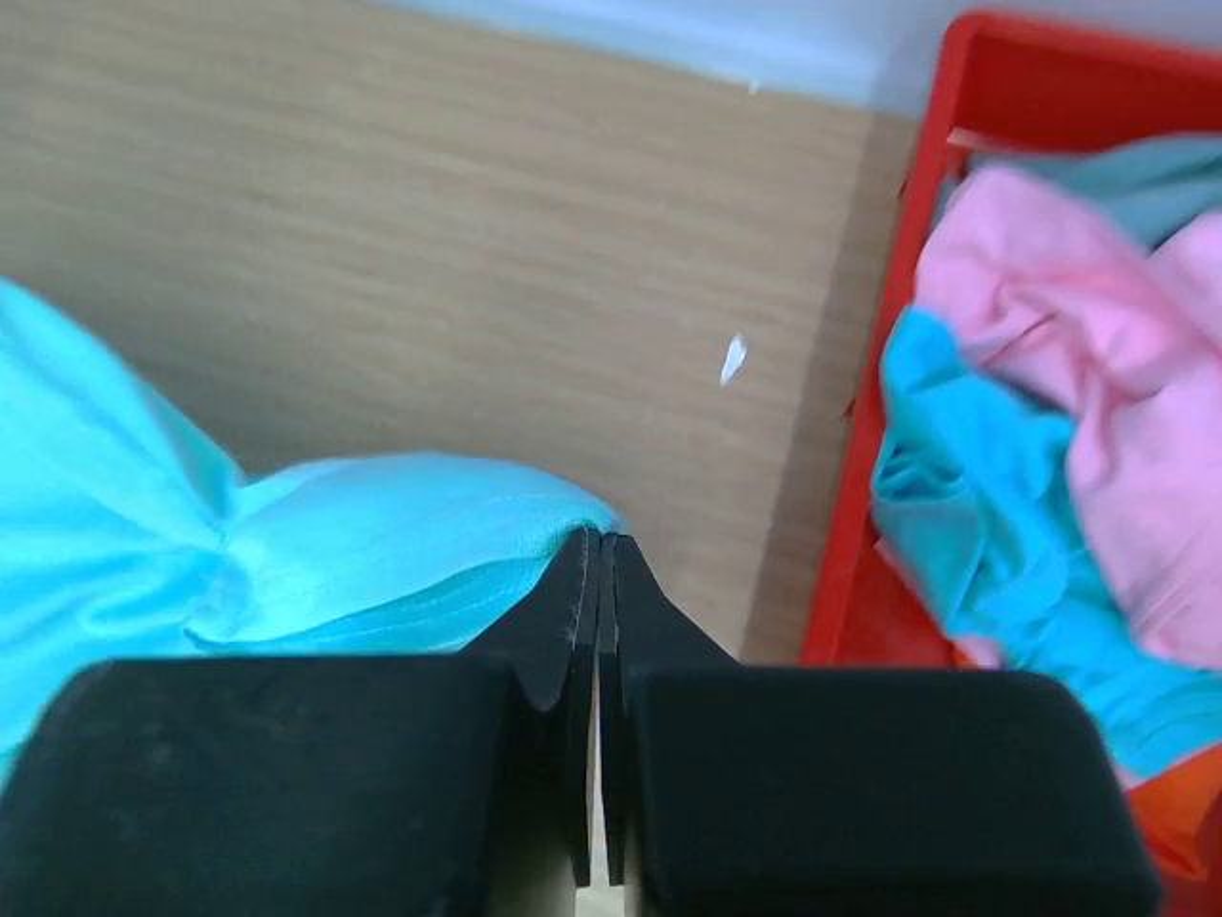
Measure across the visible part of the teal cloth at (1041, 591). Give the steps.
True span ≈ 23.4 cm
Opposite edges: (892, 332), (1148, 775)
Apparent span = √((1148 - 892)² + (775 - 332)²) = 512 px
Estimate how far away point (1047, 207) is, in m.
0.32
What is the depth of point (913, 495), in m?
0.32
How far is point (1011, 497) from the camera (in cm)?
31.4
